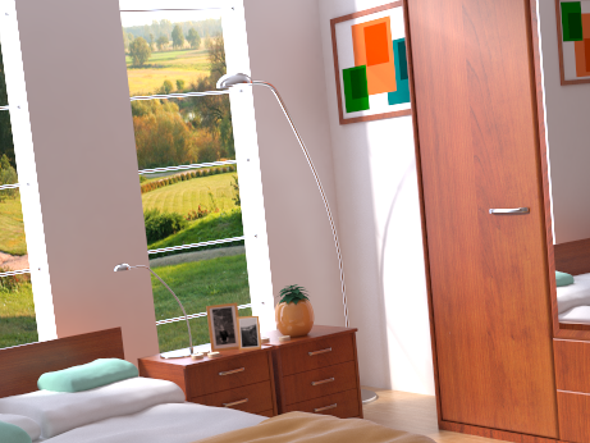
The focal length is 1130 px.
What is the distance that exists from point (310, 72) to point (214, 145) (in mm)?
1745

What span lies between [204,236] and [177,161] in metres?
0.51

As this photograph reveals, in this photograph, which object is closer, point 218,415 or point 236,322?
point 218,415

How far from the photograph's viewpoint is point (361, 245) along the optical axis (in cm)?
577

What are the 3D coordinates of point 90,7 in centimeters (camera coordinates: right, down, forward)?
(-90, -94, 503)

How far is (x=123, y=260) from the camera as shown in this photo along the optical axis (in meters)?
5.10

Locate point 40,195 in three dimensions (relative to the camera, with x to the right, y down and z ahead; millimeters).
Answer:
(-1100, -117, 4853)

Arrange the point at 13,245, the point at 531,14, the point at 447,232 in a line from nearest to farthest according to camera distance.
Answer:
1. the point at 531,14
2. the point at 447,232
3. the point at 13,245

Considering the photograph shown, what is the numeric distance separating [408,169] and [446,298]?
37.0 inches

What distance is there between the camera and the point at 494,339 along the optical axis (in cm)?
452

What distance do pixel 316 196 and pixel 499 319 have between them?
1559 millimetres

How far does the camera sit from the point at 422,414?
16.8 ft

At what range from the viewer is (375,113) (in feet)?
18.3

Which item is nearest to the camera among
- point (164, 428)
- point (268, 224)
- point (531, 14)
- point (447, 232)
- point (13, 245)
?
point (164, 428)

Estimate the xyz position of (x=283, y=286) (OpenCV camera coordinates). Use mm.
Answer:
(-58, 321, 5659)

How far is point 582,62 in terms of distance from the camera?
4.08 m

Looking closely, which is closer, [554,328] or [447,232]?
[554,328]

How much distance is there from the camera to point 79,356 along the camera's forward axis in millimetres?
4670

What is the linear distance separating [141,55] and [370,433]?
170 inches

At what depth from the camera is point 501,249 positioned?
4447 millimetres

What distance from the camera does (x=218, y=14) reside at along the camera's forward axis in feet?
24.3

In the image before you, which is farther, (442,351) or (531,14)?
(442,351)

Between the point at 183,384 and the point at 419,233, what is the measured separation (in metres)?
1.52
